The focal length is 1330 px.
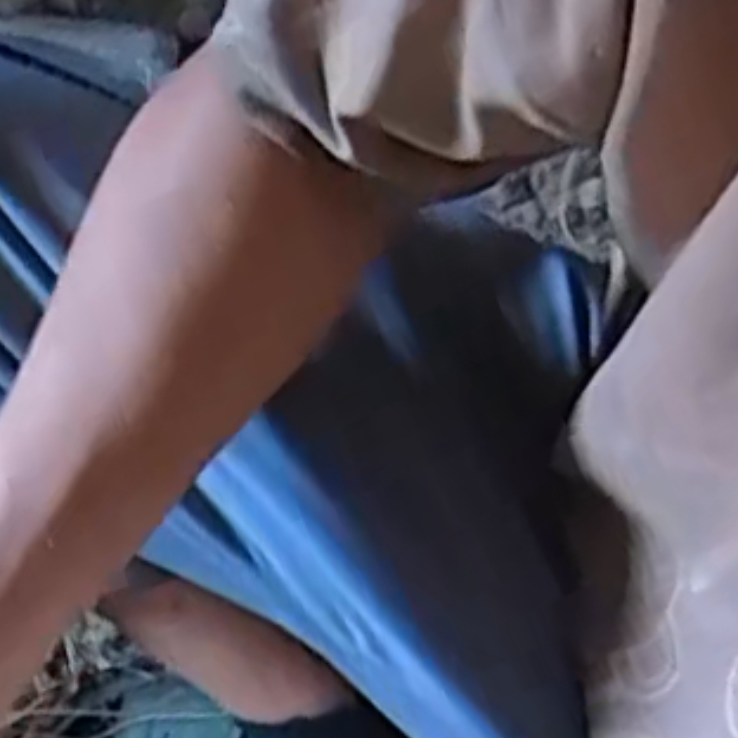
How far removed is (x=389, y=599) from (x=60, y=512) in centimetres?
16.0

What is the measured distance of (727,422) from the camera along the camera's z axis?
35.8 cm

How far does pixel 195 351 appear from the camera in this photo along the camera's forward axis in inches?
15.91

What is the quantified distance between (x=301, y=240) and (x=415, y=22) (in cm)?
9.3

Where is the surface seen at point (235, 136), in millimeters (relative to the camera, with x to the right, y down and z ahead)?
(-41, -70, 401)

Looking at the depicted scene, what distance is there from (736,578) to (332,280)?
15.4cm

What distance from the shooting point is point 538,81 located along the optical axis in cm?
33.5

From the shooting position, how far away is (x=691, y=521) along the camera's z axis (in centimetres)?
40.4

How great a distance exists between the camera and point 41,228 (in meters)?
0.495

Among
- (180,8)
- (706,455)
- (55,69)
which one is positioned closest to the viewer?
(706,455)

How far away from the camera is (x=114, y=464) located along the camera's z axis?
0.389 meters

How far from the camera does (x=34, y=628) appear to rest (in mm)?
369

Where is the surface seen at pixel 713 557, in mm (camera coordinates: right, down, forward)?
(101, 56, 408)

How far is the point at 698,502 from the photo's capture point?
0.393 metres

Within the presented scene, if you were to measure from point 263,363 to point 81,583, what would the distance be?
0.305 ft

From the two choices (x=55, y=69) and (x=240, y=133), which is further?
(x=55, y=69)

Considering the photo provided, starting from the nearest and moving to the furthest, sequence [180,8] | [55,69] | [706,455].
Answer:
[706,455] → [55,69] → [180,8]

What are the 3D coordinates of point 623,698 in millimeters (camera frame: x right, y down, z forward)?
(82, 108, 443)

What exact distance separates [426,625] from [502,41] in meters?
0.238

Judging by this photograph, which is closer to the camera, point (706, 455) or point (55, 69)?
point (706, 455)

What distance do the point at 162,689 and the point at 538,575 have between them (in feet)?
1.018

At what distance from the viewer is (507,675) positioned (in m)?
0.491
